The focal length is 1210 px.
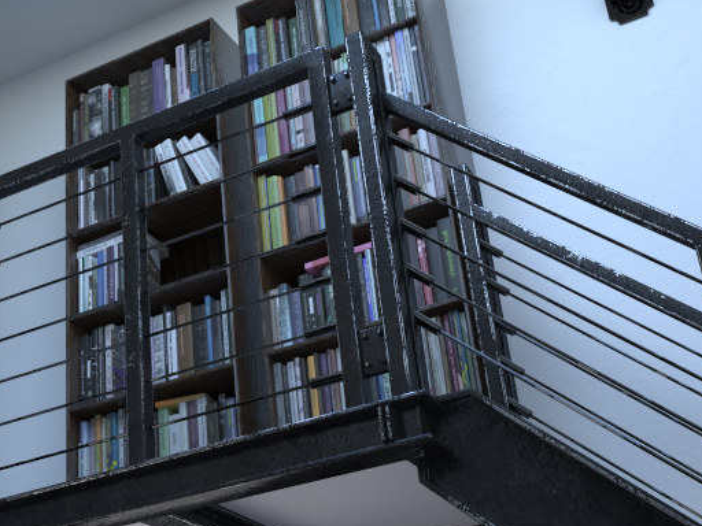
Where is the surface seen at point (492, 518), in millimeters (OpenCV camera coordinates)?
(244, 444, 2130)

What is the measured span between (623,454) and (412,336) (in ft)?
2.90

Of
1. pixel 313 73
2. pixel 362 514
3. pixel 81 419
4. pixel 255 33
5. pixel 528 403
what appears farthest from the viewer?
pixel 255 33

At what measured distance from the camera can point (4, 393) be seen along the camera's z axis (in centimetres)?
387

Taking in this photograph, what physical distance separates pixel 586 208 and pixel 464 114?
1.58 ft

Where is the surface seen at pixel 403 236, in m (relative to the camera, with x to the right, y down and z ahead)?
(0.10, -0.05, 2.43)

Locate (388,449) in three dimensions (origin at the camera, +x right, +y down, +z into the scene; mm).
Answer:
(66, 331, 2158)

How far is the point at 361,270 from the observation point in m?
3.16

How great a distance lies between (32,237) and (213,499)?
2.03 m

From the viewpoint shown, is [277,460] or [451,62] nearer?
[277,460]

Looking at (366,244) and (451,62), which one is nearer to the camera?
(366,244)

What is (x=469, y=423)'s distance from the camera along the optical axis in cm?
222

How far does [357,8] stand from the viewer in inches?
138

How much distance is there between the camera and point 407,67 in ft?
10.9

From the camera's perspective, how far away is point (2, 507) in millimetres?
2493

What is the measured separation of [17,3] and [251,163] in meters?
1.25

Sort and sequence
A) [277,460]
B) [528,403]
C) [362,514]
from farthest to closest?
[528,403]
[362,514]
[277,460]

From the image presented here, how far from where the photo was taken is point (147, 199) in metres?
3.58

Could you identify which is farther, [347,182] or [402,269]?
[347,182]

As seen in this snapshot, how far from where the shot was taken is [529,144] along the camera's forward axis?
11.1 feet

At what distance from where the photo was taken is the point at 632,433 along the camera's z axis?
2.96 metres

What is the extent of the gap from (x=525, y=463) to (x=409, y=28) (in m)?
1.60

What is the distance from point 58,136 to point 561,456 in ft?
8.67
